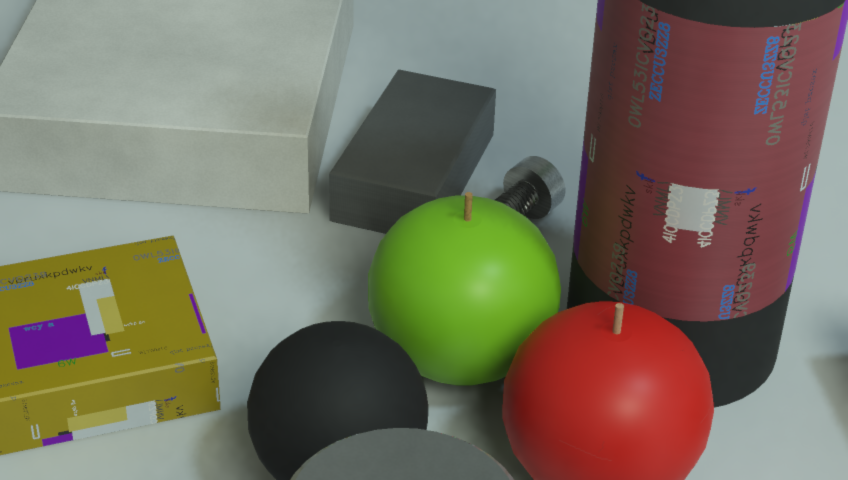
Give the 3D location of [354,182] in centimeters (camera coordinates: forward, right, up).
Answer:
(62.5, -2.6, 2.2)

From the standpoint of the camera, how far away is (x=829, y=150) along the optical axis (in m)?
0.689

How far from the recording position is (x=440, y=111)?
0.661 m

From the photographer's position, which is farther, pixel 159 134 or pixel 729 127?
pixel 159 134

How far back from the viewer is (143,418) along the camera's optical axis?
0.547 m

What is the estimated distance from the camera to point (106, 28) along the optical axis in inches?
26.80

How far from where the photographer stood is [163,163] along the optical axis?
0.636 meters

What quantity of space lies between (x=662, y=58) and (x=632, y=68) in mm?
13

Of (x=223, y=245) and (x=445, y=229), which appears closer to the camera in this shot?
(x=445, y=229)

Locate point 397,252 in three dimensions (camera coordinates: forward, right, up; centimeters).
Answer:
(54.3, -0.9, -0.4)

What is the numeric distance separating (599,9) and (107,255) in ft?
0.647

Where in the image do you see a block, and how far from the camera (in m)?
(411,150), 0.638 m

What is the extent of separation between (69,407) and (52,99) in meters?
0.153

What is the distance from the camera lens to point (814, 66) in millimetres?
488

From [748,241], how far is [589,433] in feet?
0.276

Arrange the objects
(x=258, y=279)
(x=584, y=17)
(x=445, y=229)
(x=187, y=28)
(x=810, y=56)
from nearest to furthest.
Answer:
(x=810, y=56) < (x=445, y=229) < (x=258, y=279) < (x=187, y=28) < (x=584, y=17)

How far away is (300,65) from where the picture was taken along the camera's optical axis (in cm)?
66.2

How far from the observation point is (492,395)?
0.566 metres
